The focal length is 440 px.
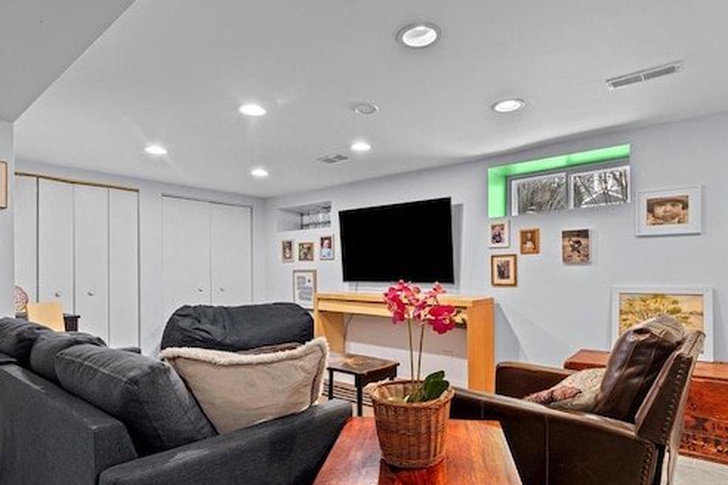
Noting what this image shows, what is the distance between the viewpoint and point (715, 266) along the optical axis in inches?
119

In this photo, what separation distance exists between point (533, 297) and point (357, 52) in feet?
8.74

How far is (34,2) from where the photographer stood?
5.32ft

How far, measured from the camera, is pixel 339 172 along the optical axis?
4.93 metres

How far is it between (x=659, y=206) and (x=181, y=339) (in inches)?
166

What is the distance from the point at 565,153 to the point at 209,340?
358 centimetres

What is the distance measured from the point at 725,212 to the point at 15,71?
4.28 meters

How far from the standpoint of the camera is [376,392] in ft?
4.20

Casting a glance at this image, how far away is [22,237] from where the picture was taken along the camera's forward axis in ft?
14.7

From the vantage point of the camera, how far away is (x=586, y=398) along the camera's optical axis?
1.67m

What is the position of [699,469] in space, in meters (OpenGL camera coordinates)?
(1.98, -1.34, -2.44)

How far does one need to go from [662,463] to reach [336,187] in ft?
15.5

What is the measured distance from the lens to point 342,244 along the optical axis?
5405mm

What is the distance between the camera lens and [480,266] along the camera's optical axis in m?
4.27

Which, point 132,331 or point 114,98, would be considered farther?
point 132,331

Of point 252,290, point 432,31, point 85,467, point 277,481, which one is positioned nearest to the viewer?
point 85,467

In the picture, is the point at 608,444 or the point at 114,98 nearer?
the point at 608,444

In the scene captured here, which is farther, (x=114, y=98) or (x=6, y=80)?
(x=114, y=98)

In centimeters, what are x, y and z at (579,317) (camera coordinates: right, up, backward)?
(182, -64, -360)

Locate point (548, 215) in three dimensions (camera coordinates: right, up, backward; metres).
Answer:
(1.64, 0.24, -3.87)

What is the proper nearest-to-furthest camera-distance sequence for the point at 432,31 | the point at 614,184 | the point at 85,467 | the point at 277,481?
the point at 85,467, the point at 277,481, the point at 432,31, the point at 614,184

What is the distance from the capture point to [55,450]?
54.1 inches

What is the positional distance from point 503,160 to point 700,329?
81.9 inches
